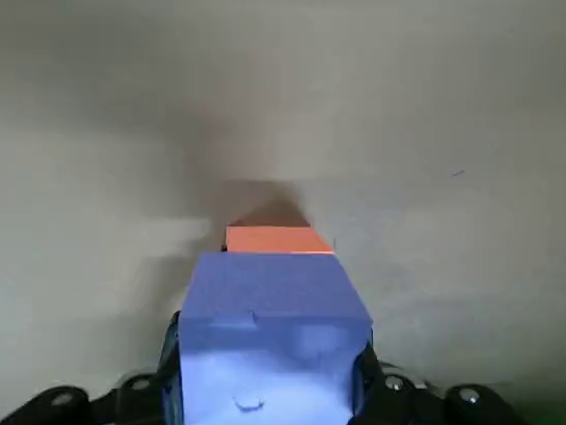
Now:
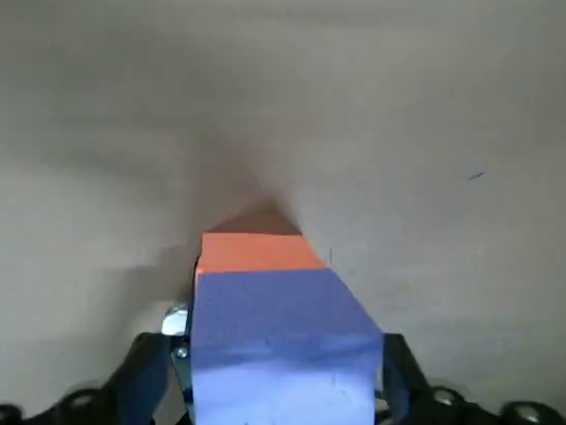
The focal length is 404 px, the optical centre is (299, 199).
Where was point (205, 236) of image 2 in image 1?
[228, 228]
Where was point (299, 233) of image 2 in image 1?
[309, 225]
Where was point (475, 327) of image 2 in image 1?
[461, 306]
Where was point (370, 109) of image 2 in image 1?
[367, 119]
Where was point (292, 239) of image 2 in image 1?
[302, 230]
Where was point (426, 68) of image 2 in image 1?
[414, 83]
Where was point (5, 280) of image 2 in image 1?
[63, 266]
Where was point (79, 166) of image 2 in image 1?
[124, 170]
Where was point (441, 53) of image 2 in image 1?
[427, 71]
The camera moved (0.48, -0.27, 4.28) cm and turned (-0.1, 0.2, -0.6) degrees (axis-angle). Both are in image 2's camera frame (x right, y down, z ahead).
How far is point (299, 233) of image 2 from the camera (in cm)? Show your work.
Match in image 1: (309, 225)
Lens distortion: small
Without the rotation = (309, 225) rotated by (0.1, -0.2, 0.6) degrees = (307, 224)
Disparity in y = 224 - 233 = -9 px, too small to triangulate
Depth ~ 24.3 cm
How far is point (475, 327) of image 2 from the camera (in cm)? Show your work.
Match in image 1: (461, 306)
Lens distortion: small
Without the rotation = (461, 306) rotated by (0.1, -0.2, 0.6) degrees = (458, 307)
Disparity in y = 307 - 327 = -20 px
Pixels from centre = 307 - 199 = 108 px
Depth = (focal length * move down - pixels from centre * move ahead) / disparity = (404 * (-0.27) - 108 * 4.28) / (-20) = (-109.08 - 462.24) / (-20) = -571.32 / (-20) = 28.6 cm
